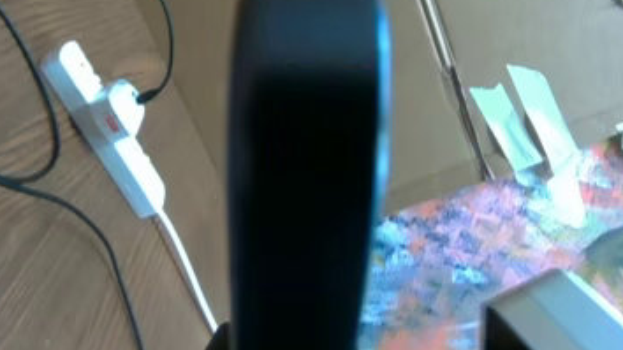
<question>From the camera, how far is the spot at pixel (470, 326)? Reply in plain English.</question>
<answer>1175 mm.</answer>
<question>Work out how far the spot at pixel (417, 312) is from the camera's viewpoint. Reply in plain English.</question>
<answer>Maybe 1163 mm.</answer>
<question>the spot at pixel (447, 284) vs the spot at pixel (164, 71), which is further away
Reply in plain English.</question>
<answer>The spot at pixel (447, 284) is the farther one.</answer>
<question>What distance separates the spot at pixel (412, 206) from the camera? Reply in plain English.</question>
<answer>Maybe 1076 mm.</answer>
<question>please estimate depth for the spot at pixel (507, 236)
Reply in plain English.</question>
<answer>Looks like 1106 mm.</answer>
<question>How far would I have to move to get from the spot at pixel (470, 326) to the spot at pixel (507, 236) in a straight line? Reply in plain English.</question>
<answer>That's roughly 204 mm.</answer>
